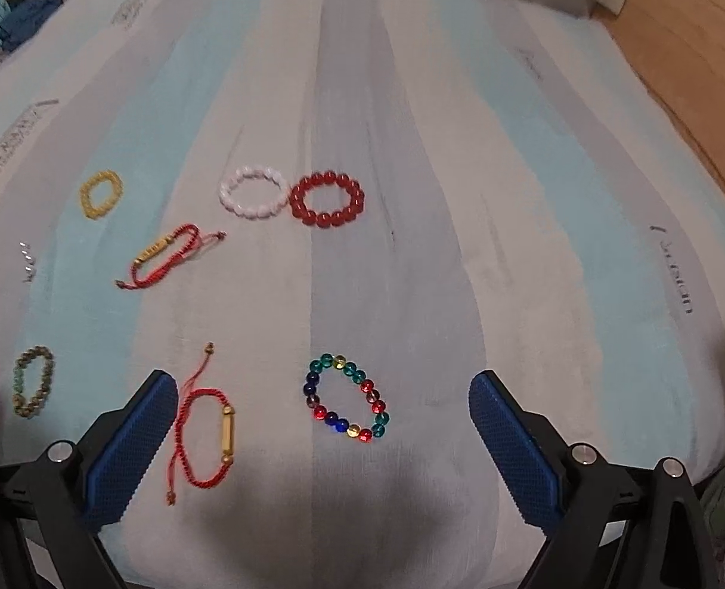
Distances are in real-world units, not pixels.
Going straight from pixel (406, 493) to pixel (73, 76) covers 85.8 cm.
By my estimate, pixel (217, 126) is 39.9 cm from the camera.
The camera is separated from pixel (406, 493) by 24.2 cm.
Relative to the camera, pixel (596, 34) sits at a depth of 81.1 cm.
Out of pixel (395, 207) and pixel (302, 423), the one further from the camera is pixel (395, 207).
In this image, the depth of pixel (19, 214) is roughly 29.1 cm.
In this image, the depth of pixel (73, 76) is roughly 45.8 cm.
